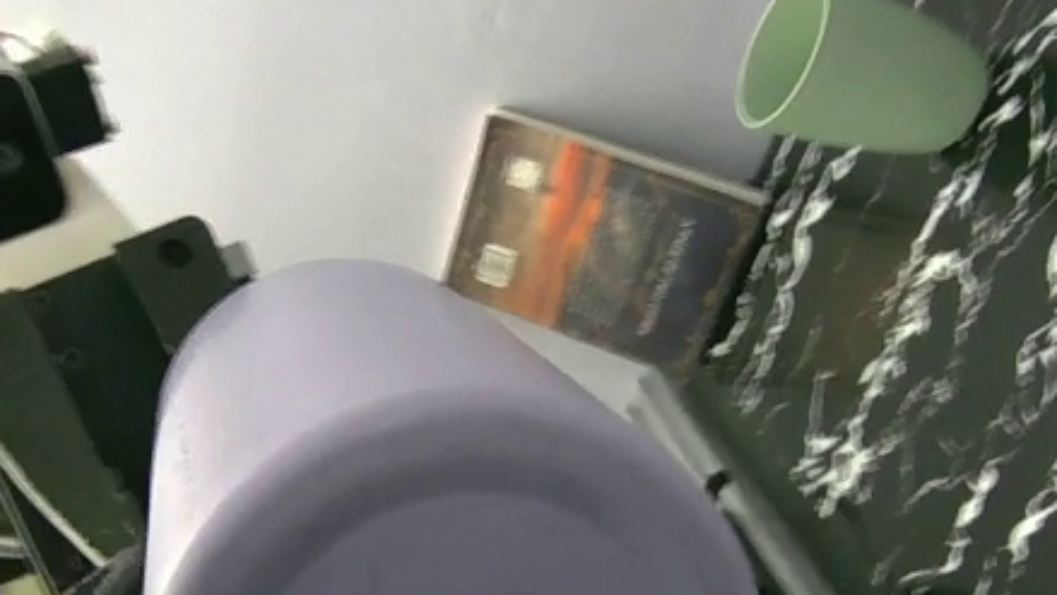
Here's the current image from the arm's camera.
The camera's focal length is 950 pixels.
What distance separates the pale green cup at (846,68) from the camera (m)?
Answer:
approximately 0.453m
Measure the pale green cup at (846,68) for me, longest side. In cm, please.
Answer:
approximately 12.0cm
